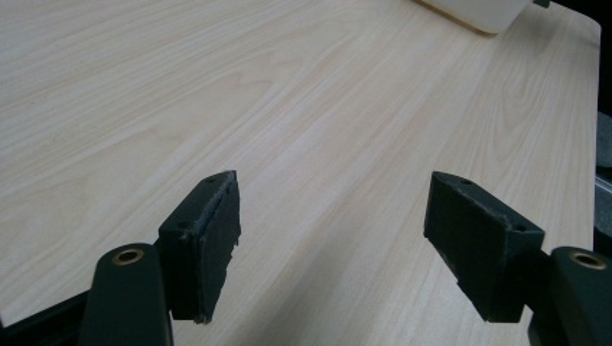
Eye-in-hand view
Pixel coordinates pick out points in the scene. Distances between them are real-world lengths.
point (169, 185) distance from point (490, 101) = 261 mm
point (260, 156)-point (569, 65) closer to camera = Point (260, 156)
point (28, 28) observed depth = 222 mm
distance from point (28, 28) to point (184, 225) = 256 mm
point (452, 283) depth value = 163 mm
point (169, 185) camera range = 169 mm
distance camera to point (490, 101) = 268 mm
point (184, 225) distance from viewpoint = 70 mm
